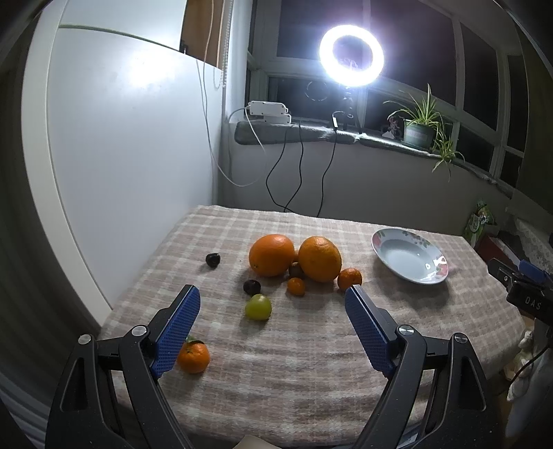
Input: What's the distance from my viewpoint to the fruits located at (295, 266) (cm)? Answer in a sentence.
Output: It's 33.2 cm away.
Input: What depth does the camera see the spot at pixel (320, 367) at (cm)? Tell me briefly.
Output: Around 20.0 cm.
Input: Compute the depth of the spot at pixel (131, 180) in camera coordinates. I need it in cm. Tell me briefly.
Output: Maybe 29.0 cm.
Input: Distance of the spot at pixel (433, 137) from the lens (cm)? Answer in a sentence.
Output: I'd estimate 62.5 cm.
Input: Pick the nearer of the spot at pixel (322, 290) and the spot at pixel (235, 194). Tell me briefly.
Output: Looks like the spot at pixel (322, 290).
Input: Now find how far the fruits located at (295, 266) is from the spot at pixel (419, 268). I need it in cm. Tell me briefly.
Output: Just about 26.1 cm.
